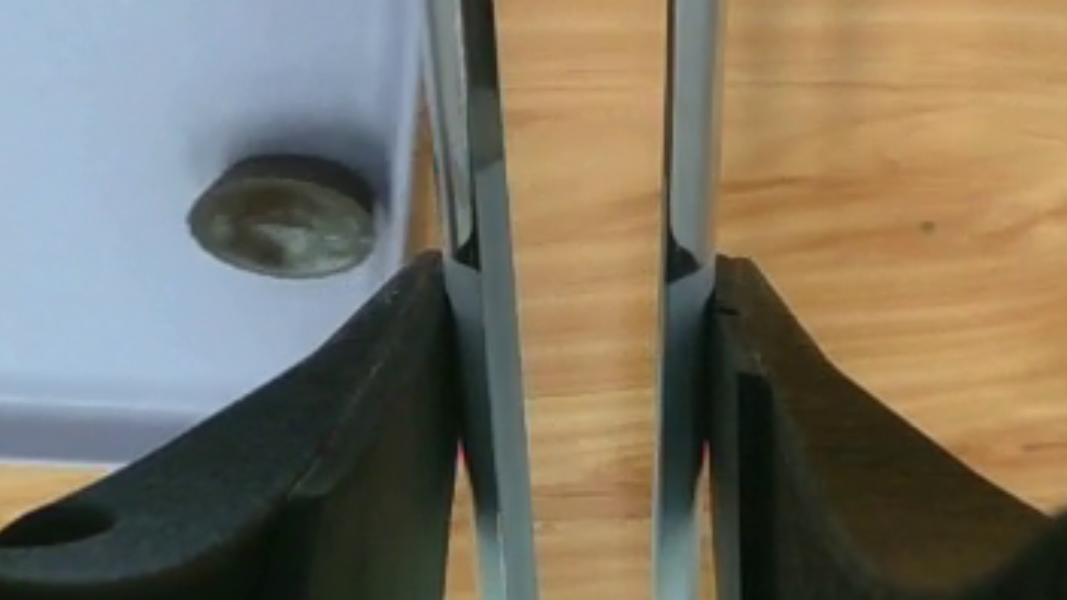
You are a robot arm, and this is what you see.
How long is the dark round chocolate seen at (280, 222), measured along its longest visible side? 37 millimeters
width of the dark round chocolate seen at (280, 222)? 25 millimeters
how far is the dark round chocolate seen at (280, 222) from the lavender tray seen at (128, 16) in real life 49 millimeters
